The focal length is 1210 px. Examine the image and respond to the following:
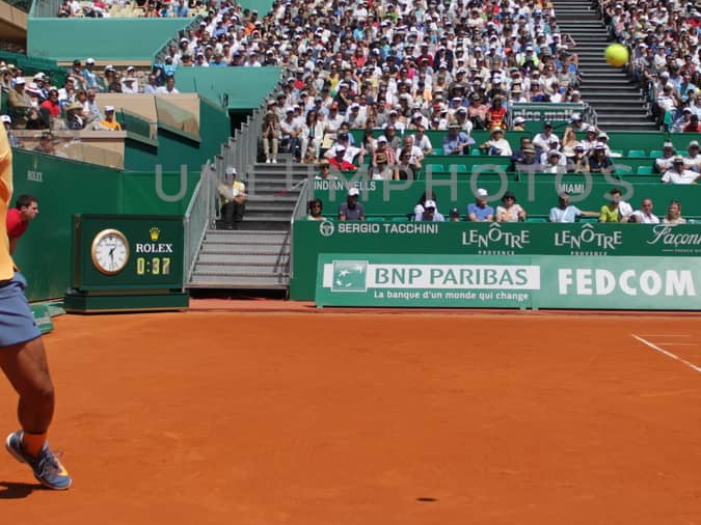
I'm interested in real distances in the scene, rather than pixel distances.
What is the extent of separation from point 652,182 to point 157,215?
10058 mm

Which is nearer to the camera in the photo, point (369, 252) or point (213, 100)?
point (369, 252)

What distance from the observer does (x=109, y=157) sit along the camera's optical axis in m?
24.0

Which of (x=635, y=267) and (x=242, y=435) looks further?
(x=635, y=267)

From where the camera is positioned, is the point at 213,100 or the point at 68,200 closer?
the point at 68,200

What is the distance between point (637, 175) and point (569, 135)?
169 cm

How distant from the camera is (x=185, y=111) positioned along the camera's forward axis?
28.1 meters

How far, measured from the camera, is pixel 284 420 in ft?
30.2

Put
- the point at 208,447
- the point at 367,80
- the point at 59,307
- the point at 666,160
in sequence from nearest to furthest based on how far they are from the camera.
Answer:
the point at 208,447, the point at 59,307, the point at 666,160, the point at 367,80

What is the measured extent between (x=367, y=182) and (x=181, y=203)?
12.9 feet

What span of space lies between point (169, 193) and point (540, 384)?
48.8ft

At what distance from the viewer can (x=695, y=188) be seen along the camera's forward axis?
24345 mm

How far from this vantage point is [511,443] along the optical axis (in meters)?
8.30

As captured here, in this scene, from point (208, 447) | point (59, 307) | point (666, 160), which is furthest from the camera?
point (666, 160)

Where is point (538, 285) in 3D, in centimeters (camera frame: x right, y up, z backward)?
(335, -41, -2155)

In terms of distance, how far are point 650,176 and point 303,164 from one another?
7459mm

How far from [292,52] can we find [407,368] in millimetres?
22072

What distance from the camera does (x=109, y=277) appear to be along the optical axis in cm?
1981

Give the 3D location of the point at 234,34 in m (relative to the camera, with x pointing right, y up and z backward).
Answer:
(-3.37, 6.62, -34.88)

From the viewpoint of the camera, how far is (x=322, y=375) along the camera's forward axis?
12.1 m

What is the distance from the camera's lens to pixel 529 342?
1579cm

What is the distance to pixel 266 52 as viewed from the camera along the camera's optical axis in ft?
111

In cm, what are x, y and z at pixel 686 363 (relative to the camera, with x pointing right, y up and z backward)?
(375, -112, -1349)
